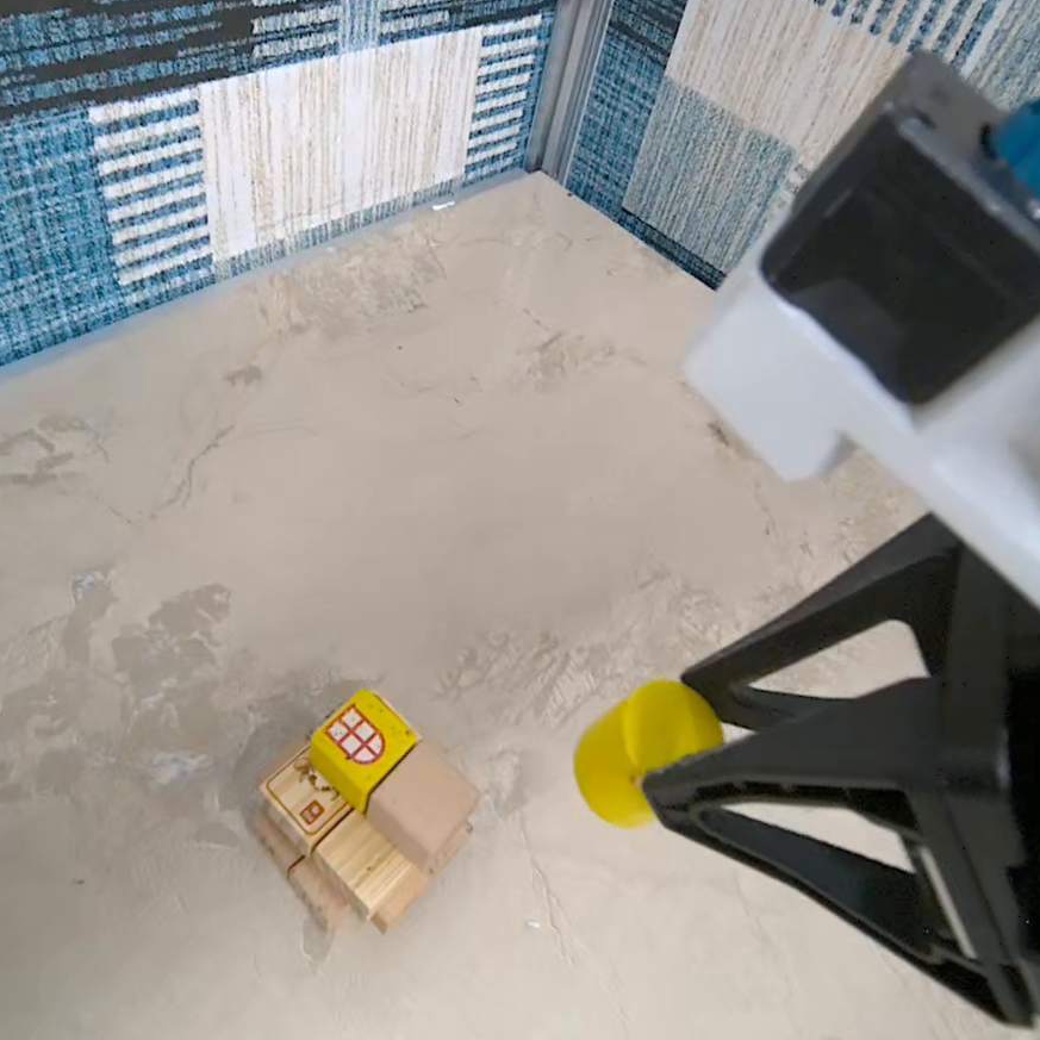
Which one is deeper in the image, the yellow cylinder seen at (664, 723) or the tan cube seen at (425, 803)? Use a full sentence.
As for the tan cube seen at (425, 803) and the yellow cylinder seen at (664, 723), the farther away is the tan cube.
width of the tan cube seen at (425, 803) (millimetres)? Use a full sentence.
The width of the tan cube seen at (425, 803) is 34 mm.
